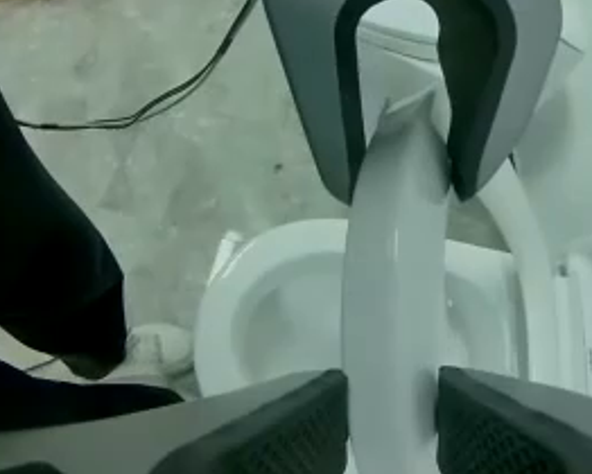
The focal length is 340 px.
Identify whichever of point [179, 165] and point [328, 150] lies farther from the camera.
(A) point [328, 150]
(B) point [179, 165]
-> B
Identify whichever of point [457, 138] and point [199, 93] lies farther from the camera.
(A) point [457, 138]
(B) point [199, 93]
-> B
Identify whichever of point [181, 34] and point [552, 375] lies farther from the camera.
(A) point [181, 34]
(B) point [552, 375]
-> A
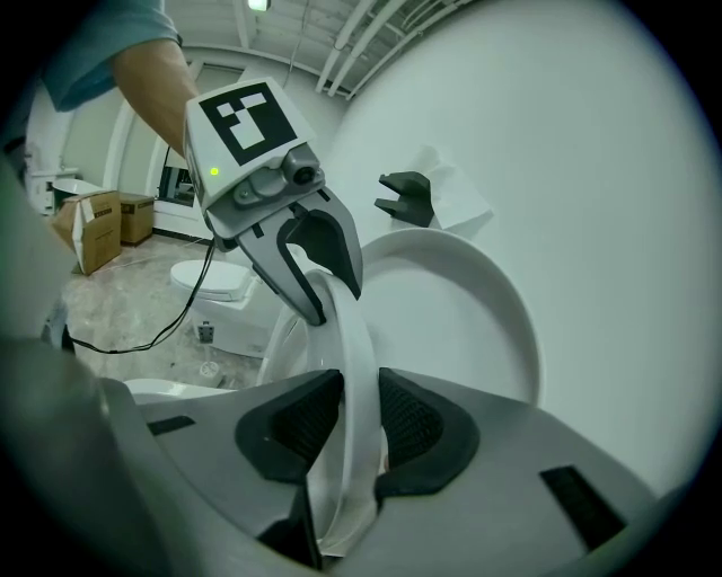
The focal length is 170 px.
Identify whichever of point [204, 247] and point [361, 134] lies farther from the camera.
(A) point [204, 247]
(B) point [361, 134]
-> A
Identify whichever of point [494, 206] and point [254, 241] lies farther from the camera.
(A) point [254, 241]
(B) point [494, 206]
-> B
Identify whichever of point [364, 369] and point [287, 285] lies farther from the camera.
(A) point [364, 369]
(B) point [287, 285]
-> B
